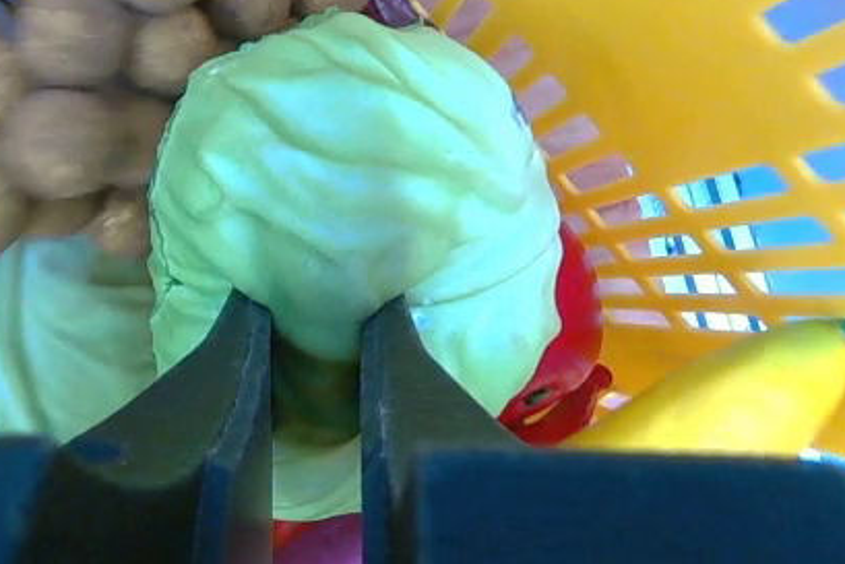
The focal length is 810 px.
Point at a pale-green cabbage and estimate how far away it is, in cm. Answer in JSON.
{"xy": [352, 164], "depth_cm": 12.4}
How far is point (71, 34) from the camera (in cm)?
17.3
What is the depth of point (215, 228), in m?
0.127
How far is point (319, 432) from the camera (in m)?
0.130
